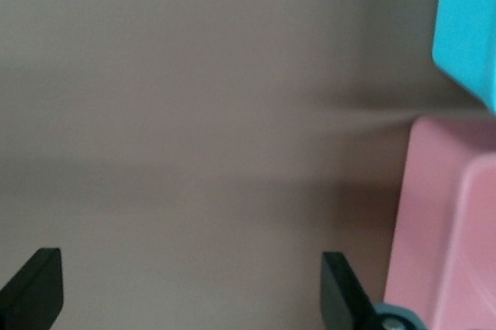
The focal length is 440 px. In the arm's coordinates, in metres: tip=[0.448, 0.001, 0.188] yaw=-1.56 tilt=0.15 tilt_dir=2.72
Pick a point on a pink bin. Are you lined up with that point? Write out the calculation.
Pink bin: at (488, 255)
Spot straight below the gripper: (222, 119)
Error right in the image: about 0.226 m
Error up in the image: about -0.125 m
Image right, in the arm's axes = (cos(yaw), sin(yaw)) = (cos(-1.56), sin(-1.56)) = (0.011, -1.000)
Image up, in the arm's axes = (-sin(yaw), cos(yaw)) = (1.000, 0.011)
Move = error right * image right + error up * image up = 0.226 * (0.011, -1.000) + (-0.125) * (1.000, 0.011) = (-0.123, -0.227) m
New position = tip + move = (0.448, 0.001) + (-0.123, -0.227) = (0.325, -0.226) m
Distance to move = sqrt((-0.123)^2 + (-0.227)^2) = 0.258 m
Lined up (within 0.02 m)? 0.258 >= 0.02, so no
